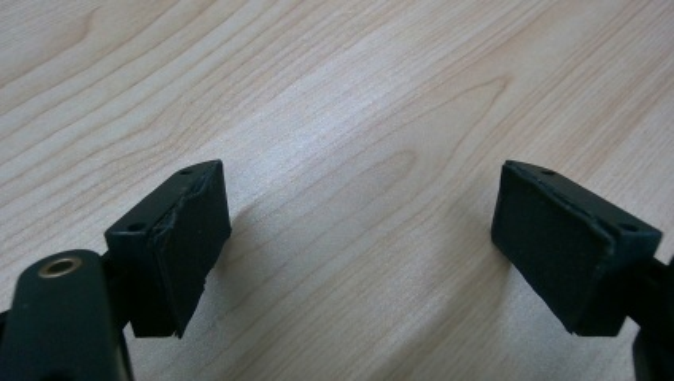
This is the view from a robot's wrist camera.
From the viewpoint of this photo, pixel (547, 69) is 12.8 centimetres away.
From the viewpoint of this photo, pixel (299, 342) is 9.0 centimetres away.
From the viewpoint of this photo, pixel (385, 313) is 9.3 centimetres away.
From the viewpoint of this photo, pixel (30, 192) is 10.7 centimetres away.
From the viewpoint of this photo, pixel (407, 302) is 9.4 centimetres away.
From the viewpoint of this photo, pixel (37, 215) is 10.4 centimetres away.
